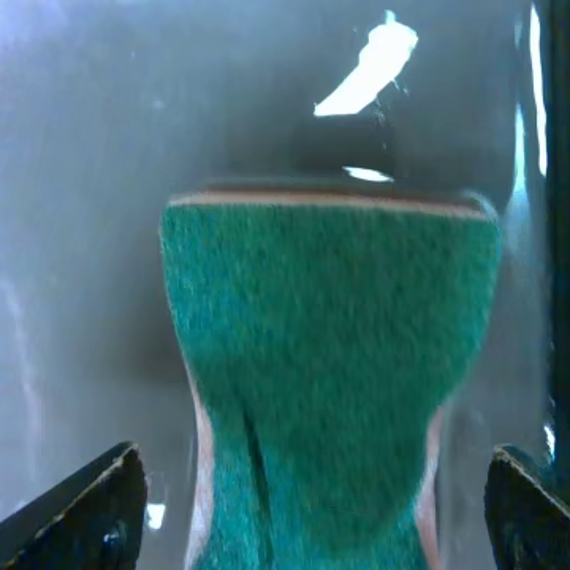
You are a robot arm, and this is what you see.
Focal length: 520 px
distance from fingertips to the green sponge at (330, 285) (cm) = 4
